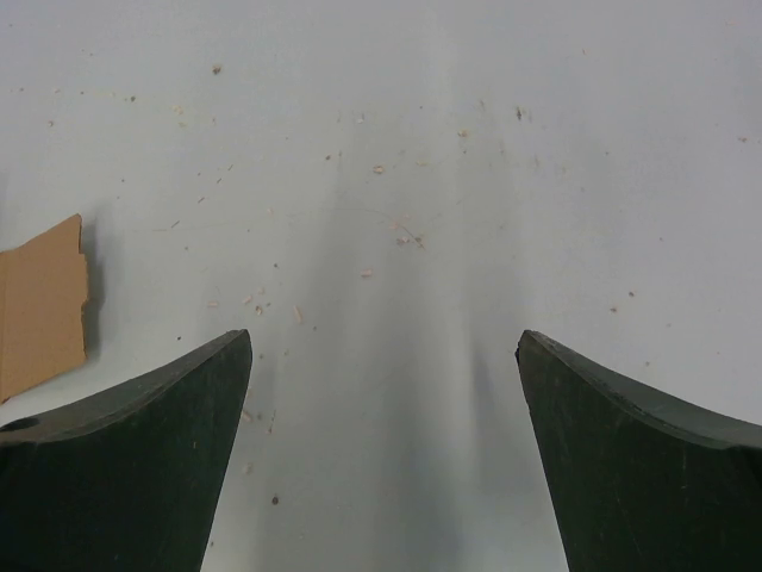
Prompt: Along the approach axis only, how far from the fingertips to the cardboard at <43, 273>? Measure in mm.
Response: approx. 80 mm

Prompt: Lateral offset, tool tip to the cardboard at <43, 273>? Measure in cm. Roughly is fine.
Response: left: 18 cm

